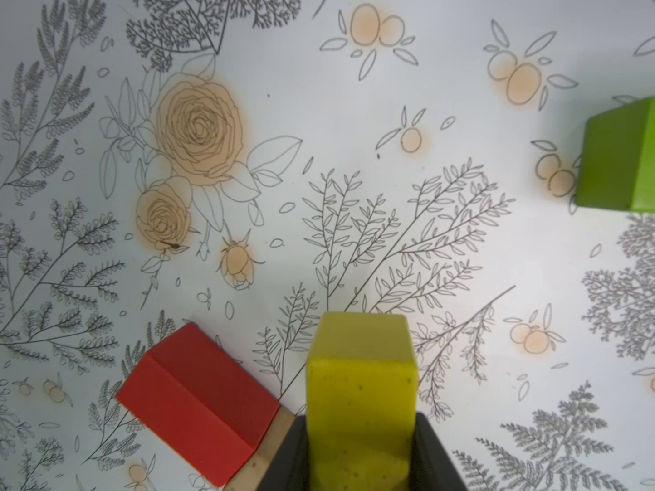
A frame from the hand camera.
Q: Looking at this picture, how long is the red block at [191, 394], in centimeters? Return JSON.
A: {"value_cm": 5.7}
